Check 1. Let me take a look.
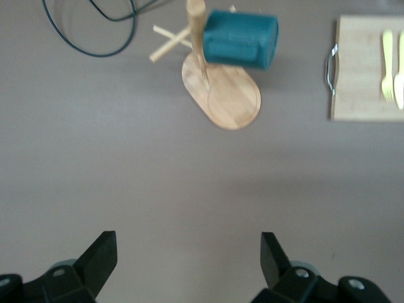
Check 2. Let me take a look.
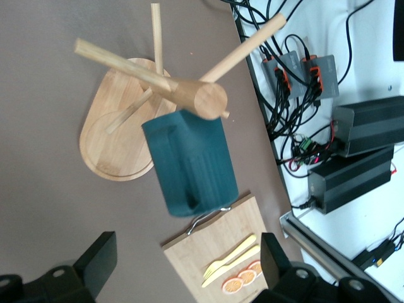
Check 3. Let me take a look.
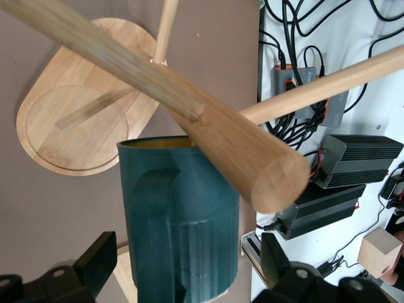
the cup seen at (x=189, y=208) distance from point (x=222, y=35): 295mm
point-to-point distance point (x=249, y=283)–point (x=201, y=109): 790mm
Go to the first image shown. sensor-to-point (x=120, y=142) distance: 613mm
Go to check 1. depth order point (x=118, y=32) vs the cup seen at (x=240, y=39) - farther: point (x=118, y=32)
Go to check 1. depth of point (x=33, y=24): 584mm
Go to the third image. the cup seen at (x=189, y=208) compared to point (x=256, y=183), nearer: point (x=256, y=183)
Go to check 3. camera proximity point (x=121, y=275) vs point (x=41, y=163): point (x=41, y=163)
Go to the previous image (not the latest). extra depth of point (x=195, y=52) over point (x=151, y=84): 245mm
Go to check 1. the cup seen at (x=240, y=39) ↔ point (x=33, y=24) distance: 542mm
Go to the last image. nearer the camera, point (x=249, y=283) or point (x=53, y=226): point (x=53, y=226)
